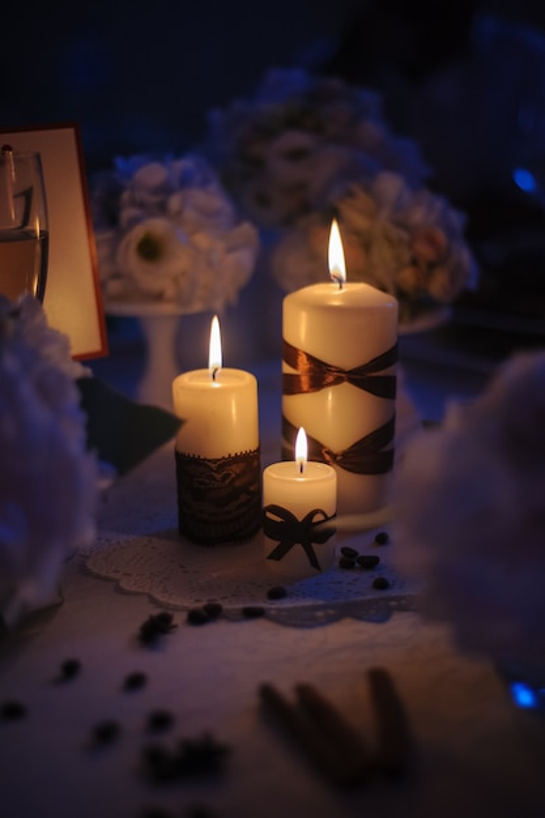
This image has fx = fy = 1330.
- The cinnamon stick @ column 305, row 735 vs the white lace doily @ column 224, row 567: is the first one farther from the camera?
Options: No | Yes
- No
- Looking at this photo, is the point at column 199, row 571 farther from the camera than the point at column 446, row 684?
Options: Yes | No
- Yes
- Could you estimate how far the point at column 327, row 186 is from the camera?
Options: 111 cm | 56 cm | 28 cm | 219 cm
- 111 cm
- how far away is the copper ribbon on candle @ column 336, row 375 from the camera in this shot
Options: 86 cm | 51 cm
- 86 cm
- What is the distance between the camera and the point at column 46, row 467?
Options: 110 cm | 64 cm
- 64 cm
